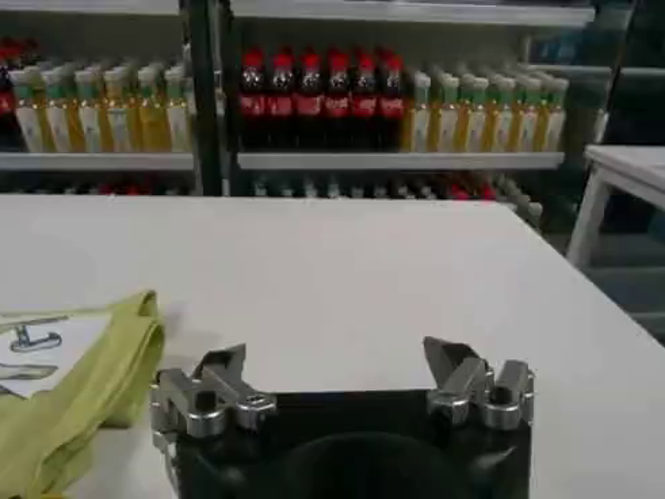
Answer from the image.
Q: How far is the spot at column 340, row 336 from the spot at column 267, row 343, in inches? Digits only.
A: 2.5
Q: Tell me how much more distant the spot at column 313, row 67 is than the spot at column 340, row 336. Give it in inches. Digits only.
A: 29.1
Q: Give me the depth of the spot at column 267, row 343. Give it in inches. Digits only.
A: 14.9
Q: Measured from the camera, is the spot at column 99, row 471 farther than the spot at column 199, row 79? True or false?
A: false
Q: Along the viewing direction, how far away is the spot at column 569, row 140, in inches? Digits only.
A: 47.5
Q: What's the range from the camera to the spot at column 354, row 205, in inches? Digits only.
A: 26.9
